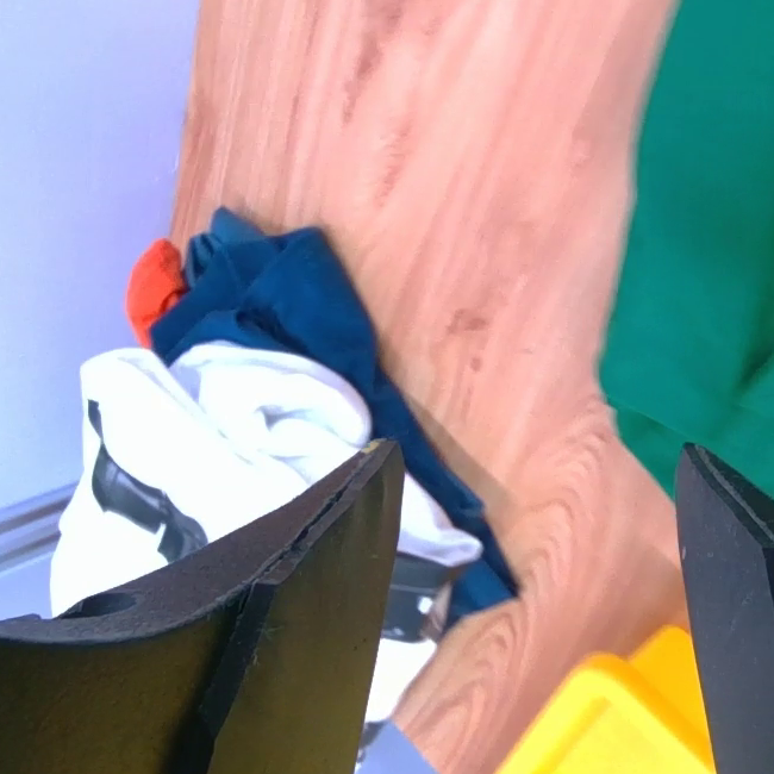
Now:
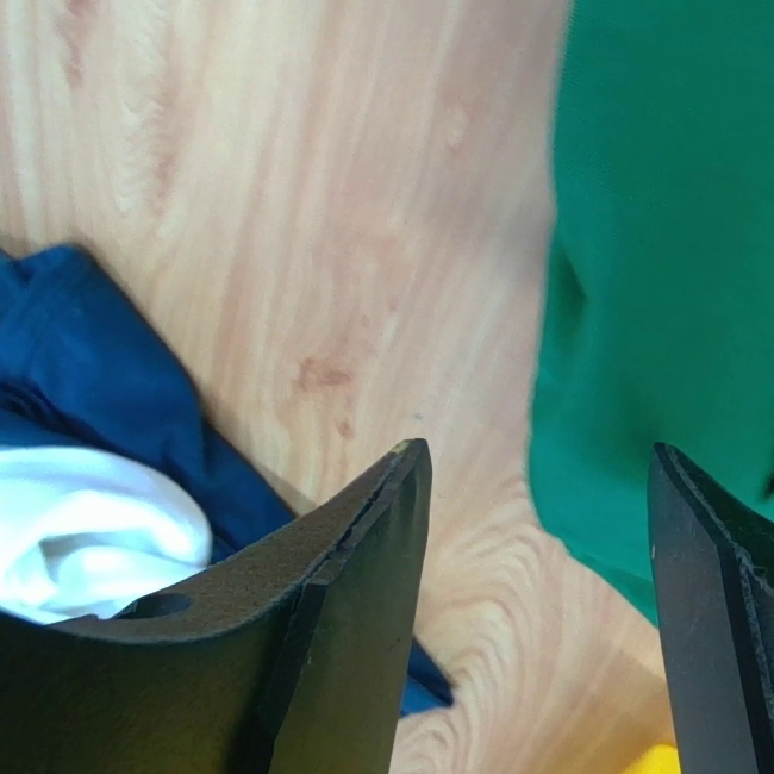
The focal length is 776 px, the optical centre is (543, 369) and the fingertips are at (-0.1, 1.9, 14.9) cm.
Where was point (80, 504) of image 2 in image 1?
[295, 382]
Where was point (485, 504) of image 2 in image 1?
[565, 418]
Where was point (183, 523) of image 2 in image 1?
[356, 414]
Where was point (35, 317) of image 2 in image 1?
[286, 266]
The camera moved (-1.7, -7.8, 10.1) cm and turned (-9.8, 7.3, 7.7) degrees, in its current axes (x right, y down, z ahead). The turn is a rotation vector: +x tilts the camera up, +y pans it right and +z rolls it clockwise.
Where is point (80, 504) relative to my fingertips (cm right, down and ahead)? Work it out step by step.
Match in image 1: (295, 382)
Lens distortion: small
Without the rotation = (295, 382) rotated by (9.8, -7.3, -7.7) degrees = (173, 288)
Shift in y = 288 - 504 = -216 px
Pixels from centre = 288 - 369 = -81 px
Depth = (focal length · move down - pixels from centre · move ahead) / shift = (776 · (-7.8) - (-81) · 10.1) / (-216) = (-6052.8 - (-818.1)) / (-216) = -5234.7 / (-216) = 24.2 cm
Right of the camera ≈ -14.6 cm
Down from the camera ≈ 4.2 cm
Offset = (right, down, depth) - fingertips = (-14.6, 4.2, 24.2) - (-0.1, 1.9, 14.9) = (-14.5, 2.3, 9.3) cm
Between the fingers? no
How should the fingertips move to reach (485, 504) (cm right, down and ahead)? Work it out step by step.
Match in image 1: (565, 418)
Lens distortion: small
Without the rotation = (565, 418) rotated by (9.8, -7.3, -7.7) degrees = (463, 288)
Shift in y = 288 - 504 = -216 px
Pixels from centre = 288 - 369 = -81 px
Depth = (focal length · move down - pixels from centre · move ahead) / shift = (776 · (-7.8) - (-81) · 10.1) / (-216) = (-6052.8 - (-818.1)) / (-216) = -5234.7 / (-216) = 24.2 cm
Right of the camera = (x - centre x) · depth / focal length = (485 - 543) · 24.2 / 776 = -1.8 cm
Down from the camera = (y - centre y) · depth / focal length = (504 - 369) · 24.2 / 776 = 4.2 cm
Offset = (right, down, depth) - fingertips = (-1.8, 4.2, 24.2) - (-0.1, 1.9, 14.9) = (-1.7, 2.3, 9.3) cm
Between the fingers? no
